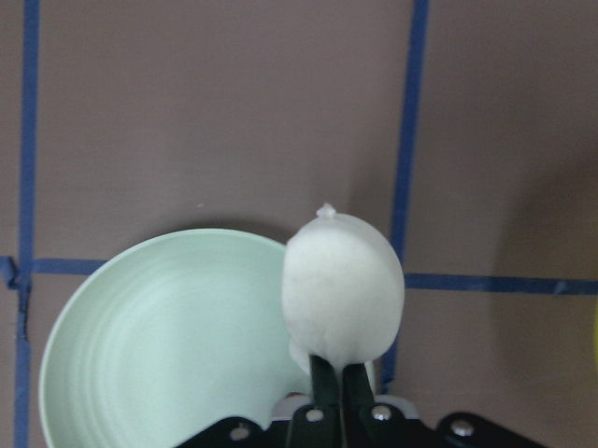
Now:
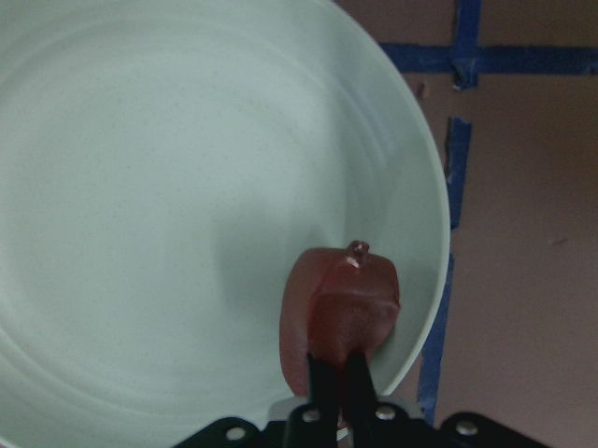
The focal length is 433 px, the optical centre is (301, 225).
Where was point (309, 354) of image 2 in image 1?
moved
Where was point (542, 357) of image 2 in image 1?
out of view
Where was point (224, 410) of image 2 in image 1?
out of view
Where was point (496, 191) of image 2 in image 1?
[425, 349]
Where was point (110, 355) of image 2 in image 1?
out of view
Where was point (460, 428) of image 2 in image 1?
on the gripper
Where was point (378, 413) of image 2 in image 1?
on the gripper
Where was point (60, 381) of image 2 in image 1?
out of view
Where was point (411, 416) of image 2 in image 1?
on the gripper
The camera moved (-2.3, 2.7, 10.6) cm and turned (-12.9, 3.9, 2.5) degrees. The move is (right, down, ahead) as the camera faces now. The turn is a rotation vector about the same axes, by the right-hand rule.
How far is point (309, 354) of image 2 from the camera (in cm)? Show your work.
Match in image 1: it moved, so can't triangulate
Depth: about 13.9 cm
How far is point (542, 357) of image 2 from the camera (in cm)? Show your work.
Match in image 1: out of view, so can't triangulate
Depth: about 21.8 cm
